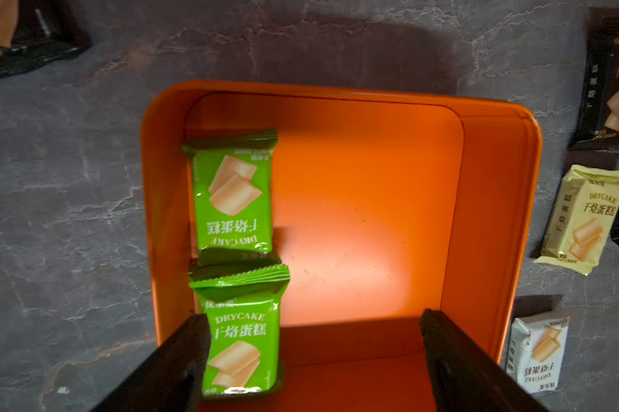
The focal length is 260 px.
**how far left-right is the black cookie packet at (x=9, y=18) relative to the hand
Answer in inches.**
left by 6

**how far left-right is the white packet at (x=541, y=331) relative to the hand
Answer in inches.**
right by 7

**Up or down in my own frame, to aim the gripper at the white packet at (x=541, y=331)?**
down

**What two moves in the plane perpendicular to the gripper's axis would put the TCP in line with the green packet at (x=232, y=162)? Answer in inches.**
left by 2; up by 1

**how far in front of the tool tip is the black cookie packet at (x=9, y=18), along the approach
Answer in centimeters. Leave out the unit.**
8

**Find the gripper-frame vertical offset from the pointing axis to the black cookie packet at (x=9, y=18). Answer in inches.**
up by 4

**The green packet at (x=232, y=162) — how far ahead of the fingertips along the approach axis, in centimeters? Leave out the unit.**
7

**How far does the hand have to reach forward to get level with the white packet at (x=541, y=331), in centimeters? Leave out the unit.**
8

